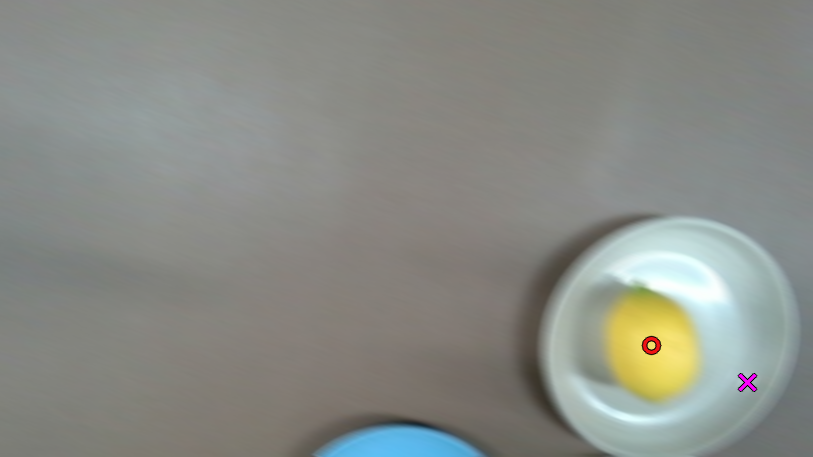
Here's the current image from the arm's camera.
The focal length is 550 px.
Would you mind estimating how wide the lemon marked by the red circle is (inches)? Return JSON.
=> {"result_in": 2.9}
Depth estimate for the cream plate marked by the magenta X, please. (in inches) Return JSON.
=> {"result_in": 17.6}
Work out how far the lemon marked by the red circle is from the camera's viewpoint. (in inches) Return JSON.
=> {"result_in": 15.6}
